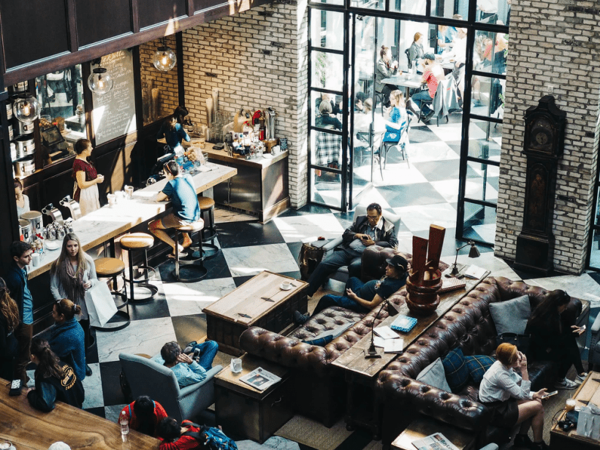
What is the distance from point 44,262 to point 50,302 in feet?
2.22

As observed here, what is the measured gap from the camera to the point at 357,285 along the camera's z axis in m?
8.86

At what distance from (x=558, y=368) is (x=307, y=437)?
2508 mm

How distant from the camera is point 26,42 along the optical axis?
300 inches

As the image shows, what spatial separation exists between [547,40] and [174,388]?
5.86 metres

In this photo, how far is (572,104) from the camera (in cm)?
965

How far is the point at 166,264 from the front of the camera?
35.0ft

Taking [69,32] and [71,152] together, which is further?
[71,152]

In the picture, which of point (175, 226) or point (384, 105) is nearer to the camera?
point (175, 226)

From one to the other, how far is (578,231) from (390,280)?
294 cm

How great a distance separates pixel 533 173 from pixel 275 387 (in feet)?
15.1

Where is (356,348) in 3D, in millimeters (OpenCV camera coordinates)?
(506, 1109, 7519)

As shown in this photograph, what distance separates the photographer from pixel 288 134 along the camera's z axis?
11.8 metres

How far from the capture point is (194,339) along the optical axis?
8.94m

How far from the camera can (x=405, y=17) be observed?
34.8 ft

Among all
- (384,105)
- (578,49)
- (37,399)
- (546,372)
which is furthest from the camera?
(384,105)

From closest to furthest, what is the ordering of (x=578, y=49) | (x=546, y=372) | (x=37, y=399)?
1. (x=37, y=399)
2. (x=546, y=372)
3. (x=578, y=49)

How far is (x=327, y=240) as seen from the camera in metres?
10.7

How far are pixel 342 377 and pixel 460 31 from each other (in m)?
6.40

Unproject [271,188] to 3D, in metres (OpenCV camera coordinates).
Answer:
(-0.41, -0.52, 11.80)

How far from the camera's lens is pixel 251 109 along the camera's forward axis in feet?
39.2

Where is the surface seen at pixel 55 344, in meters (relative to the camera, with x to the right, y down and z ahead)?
(-2.05, 1.00, 6.91)

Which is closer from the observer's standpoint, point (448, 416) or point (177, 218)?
point (448, 416)
